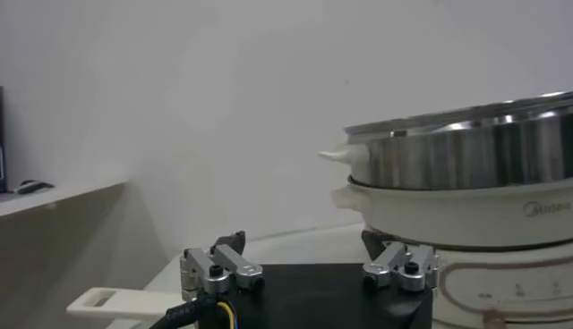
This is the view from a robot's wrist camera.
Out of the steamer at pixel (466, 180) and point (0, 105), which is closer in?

The steamer at pixel (466, 180)

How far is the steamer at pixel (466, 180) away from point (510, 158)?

3.6 centimeters

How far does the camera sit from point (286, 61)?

65.8 centimeters

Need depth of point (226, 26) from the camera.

65.3 centimeters

